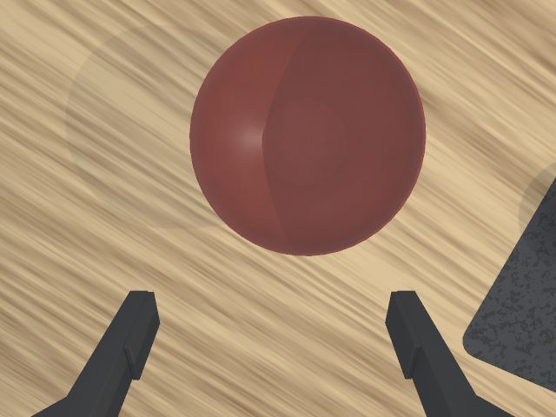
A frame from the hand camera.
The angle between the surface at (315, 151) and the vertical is 90°.
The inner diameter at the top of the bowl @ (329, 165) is 15 centimetres.
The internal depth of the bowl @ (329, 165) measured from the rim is 6 centimetres.
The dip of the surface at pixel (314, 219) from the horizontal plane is 49°.
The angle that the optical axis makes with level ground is 79°.
